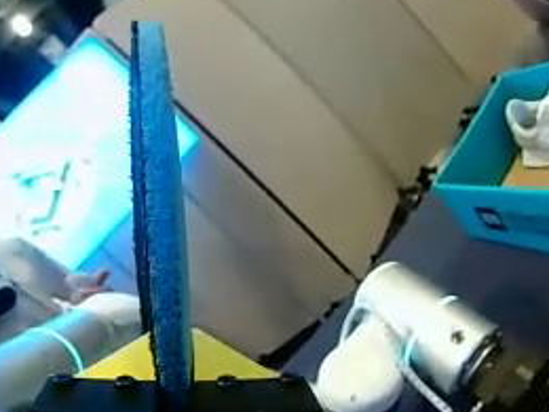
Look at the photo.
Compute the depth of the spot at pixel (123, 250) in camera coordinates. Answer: Roughly 2.11 m from the viewpoint.
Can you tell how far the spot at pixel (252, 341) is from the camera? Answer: Its depth is about 2.17 m.
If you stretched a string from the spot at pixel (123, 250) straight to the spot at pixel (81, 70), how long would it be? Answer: That's roughly 0.92 m.
